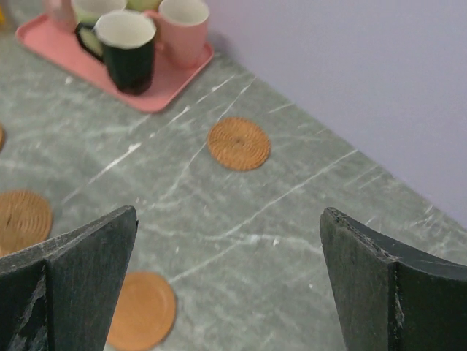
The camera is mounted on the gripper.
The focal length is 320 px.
**Operator question: is the black cup on the right of the gripper? (Y/N)**
N.

**How much further along its pointing direction must the tool tip go to reach the level of the smooth orange coaster at (143, 311)? Give it in cm. Digits only.**
3.6

**How far would the fingers have to move in a straight line to touch the woven coaster at (238, 143)? Give it in cm. Digits only.**
39.2

